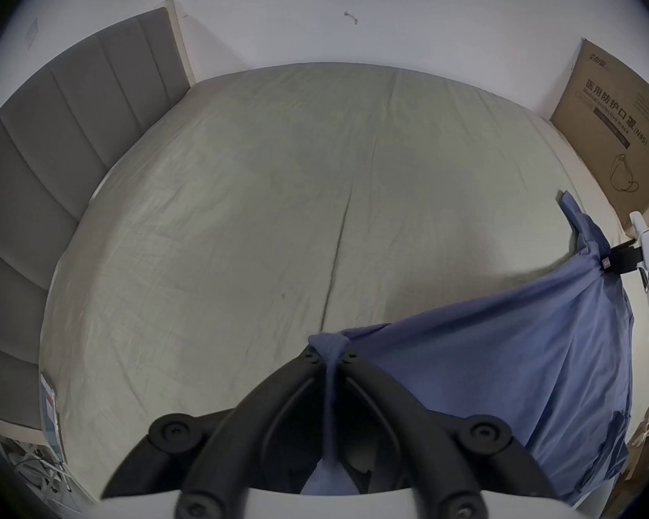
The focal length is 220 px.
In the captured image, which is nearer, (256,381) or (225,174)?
(256,381)

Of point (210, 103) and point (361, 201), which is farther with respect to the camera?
point (210, 103)

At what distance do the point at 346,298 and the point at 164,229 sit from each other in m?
0.239

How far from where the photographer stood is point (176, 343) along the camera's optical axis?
0.172 meters

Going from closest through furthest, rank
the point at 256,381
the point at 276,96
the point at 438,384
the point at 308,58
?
the point at 438,384 → the point at 256,381 → the point at 276,96 → the point at 308,58

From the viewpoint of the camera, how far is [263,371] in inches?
6.46

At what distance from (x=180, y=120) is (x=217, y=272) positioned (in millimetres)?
453

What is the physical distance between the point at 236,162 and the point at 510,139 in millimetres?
554

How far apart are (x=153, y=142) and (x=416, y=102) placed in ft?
1.925

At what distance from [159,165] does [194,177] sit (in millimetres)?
121

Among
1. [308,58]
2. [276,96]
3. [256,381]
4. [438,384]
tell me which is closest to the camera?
[438,384]

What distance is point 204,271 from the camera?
20.5 cm

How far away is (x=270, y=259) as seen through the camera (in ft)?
0.686

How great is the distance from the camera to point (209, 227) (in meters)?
0.230

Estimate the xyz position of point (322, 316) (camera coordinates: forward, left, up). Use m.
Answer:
(0.184, 0.002, -0.049)

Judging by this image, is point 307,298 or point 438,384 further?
point 307,298

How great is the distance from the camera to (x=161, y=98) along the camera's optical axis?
422mm

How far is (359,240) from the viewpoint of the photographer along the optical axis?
21.6 cm

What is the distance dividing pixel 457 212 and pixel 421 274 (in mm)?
101

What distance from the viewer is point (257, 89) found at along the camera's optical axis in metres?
0.422

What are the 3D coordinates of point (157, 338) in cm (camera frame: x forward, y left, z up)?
(17.3, 16.9, -8.2)

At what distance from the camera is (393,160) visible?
270mm

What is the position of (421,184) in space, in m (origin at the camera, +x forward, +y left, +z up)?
(0.249, -0.122, 0.093)
